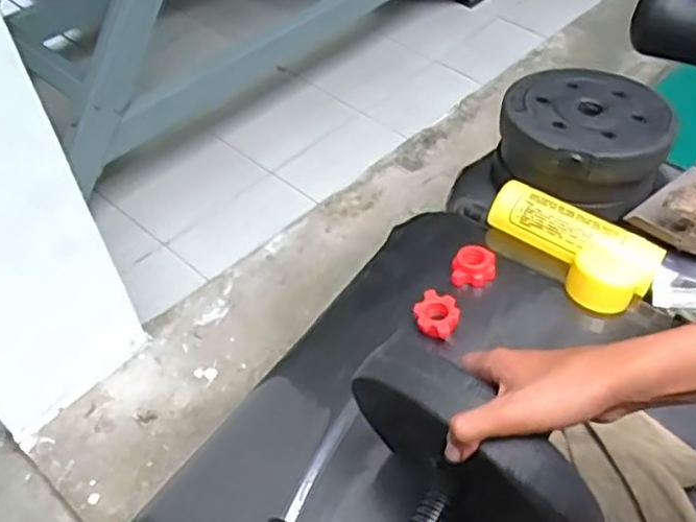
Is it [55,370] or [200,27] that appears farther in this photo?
[200,27]

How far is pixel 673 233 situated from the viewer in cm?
73.4

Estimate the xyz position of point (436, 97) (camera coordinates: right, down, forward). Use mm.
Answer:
(294, -540, 2354)

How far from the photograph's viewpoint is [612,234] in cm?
71.6

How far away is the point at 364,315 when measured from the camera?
2.390ft

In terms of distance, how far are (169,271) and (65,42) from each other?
109.5 centimetres

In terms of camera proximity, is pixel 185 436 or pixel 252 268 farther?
pixel 252 268

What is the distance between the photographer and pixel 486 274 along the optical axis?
69.4 centimetres

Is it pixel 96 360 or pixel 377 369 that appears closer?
pixel 377 369

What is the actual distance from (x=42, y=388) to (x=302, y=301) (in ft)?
1.621

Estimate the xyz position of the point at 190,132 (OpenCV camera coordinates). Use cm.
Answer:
(-47.7, -39.1, 220.1)

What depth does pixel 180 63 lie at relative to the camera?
256.8 cm

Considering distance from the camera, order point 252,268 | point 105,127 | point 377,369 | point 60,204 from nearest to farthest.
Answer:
point 377,369, point 60,204, point 252,268, point 105,127

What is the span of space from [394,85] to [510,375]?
6.682 feet

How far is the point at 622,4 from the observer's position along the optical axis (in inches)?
84.60

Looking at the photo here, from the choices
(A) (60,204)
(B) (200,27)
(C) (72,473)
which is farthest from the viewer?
(B) (200,27)

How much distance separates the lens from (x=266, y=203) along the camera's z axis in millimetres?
2077

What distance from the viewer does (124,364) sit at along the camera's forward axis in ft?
4.452

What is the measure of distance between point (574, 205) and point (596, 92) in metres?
0.150

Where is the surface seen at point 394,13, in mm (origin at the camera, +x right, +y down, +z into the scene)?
(160, -840, 2418)

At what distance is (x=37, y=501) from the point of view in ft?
4.064

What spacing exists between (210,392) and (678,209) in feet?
2.940

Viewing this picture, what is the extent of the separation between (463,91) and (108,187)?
1.163 m
